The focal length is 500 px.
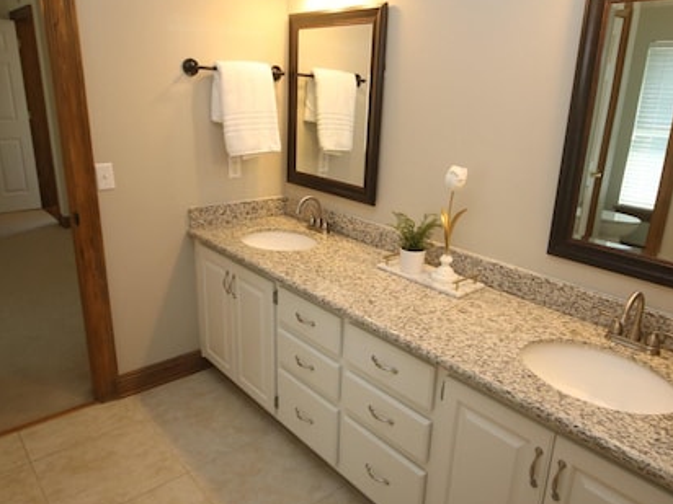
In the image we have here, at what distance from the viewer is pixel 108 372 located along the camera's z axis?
242 centimetres

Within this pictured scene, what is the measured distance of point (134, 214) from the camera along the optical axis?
2.31 m

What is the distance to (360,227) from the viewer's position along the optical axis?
233cm

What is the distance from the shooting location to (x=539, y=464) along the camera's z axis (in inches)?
46.1

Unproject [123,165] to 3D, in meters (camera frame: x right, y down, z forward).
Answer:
(-0.92, -0.38, 2.22)

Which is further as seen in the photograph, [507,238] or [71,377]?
[71,377]

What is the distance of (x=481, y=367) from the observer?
127 cm

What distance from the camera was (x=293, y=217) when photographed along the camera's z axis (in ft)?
8.92

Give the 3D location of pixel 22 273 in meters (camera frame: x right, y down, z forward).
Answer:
(-2.42, 0.16, 4.01)

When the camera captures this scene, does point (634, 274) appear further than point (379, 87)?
No

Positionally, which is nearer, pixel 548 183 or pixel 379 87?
pixel 548 183

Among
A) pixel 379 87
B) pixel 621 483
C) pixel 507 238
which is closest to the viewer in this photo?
pixel 621 483

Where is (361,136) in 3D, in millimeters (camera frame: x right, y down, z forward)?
(116, -515, 2212)

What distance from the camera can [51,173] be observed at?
5.55m

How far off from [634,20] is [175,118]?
71.7 inches

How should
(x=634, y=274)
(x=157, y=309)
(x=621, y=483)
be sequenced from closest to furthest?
(x=621, y=483), (x=634, y=274), (x=157, y=309)

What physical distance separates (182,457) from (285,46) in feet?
6.42

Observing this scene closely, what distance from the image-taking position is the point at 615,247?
1.47 m

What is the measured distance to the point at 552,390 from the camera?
3.88ft

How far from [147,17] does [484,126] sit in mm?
1460

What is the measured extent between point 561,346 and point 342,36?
159cm

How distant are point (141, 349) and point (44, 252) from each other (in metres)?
2.56

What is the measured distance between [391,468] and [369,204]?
112 cm
